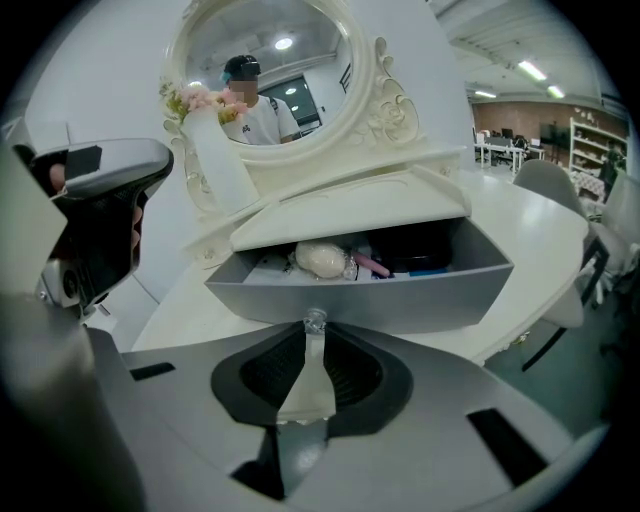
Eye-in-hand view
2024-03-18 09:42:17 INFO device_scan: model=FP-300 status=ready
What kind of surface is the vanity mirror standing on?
It is standing on a white tabletop with a rounded edge.
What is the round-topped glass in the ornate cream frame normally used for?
Seeing your reflection
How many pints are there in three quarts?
Six pints
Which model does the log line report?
The log line reports the model as FP-300.
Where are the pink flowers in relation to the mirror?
The pink flowers are in a white vase in front of the left side of the mirror.
Please identify which of pixel (289, 266) and pixel (385, 287) is nearest the camera.
Pixel (385, 287)
